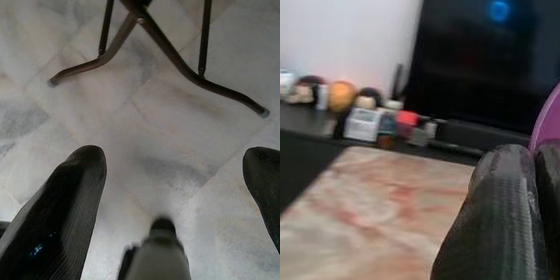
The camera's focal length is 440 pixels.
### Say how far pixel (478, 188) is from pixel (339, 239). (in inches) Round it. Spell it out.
twenty-one inches

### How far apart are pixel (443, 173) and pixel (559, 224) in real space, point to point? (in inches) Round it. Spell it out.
thirty-two inches

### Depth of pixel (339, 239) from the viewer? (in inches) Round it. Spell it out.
twenty-three inches

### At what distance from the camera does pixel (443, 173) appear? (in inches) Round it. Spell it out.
thirty-five inches

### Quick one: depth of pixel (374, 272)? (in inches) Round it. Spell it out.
twenty inches

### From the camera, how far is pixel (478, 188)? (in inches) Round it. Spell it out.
three inches

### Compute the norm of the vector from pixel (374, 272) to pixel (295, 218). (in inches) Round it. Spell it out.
six inches

